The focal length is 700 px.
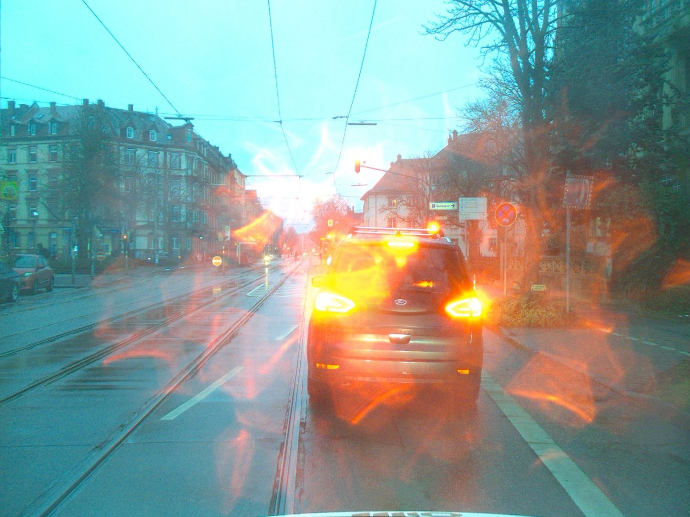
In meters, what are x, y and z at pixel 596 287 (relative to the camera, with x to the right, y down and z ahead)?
(7.75, 0.85, 21.21)

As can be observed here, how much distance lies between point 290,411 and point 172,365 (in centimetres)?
374

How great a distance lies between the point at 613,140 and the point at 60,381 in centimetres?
1651

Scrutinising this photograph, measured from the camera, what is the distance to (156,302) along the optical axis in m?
22.8

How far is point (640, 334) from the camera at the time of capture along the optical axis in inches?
533

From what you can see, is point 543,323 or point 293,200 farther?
point 293,200

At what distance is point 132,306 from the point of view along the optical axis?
20.8 m

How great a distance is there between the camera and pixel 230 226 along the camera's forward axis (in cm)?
5651

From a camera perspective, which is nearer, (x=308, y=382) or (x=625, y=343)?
(x=308, y=382)

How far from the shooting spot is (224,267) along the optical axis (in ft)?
160

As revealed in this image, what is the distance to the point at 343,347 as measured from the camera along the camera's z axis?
6713mm

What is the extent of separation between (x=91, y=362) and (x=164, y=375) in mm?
1987

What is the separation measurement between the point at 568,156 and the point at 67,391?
1661cm

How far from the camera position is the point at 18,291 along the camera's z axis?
84.2ft

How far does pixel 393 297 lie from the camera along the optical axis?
6672 mm

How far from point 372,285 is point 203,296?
140 ft

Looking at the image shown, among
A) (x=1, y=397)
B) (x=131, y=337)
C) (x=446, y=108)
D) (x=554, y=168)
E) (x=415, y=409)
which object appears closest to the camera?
(x=415, y=409)

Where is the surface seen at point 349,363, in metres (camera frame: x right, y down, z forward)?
(0.04, 0.96, 6.67)

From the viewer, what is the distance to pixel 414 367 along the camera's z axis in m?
6.58

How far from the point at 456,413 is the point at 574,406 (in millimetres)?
1659

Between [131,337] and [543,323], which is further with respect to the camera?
[543,323]

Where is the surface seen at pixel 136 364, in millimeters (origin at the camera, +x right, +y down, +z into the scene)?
(-2868, 1393, 9694)

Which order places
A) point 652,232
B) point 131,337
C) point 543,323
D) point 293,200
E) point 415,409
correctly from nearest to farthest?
point 415,409, point 131,337, point 543,323, point 652,232, point 293,200
